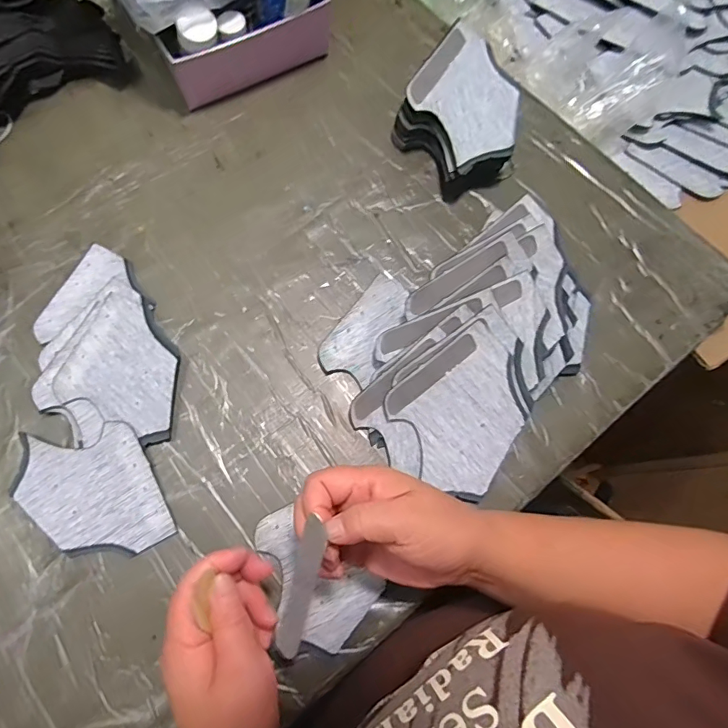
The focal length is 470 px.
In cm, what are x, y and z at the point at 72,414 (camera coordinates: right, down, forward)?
(-25.4, 4.4, 37.7)

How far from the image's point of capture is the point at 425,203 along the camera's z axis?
47.9 centimetres

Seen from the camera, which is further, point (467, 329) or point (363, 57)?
point (363, 57)

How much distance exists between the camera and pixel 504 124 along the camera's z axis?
1.513 ft

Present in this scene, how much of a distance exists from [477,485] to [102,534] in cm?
30.7

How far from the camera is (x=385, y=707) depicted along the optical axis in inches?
10.26

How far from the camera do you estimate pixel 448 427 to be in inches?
15.66

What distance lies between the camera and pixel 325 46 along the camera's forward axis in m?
0.51

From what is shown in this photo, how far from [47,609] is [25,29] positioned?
551 millimetres

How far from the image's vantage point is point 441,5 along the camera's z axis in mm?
547

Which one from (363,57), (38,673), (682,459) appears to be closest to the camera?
(38,673)

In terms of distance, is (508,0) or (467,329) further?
(508,0)

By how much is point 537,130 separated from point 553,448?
12.64 inches

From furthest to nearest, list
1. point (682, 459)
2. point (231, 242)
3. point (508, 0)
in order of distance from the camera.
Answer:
point (682, 459) > point (508, 0) > point (231, 242)

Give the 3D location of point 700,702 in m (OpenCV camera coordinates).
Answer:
(0.140, 0.143, 0.213)

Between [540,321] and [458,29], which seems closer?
[540,321]

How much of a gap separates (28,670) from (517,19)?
0.83m

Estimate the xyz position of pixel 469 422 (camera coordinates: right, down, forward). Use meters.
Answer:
(0.083, 0.049, 0.397)

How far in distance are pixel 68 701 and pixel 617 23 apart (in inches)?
33.49

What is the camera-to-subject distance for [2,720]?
307 mm

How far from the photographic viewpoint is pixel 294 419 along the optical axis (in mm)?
402

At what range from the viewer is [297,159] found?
0.48m

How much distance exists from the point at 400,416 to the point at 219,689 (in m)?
0.23
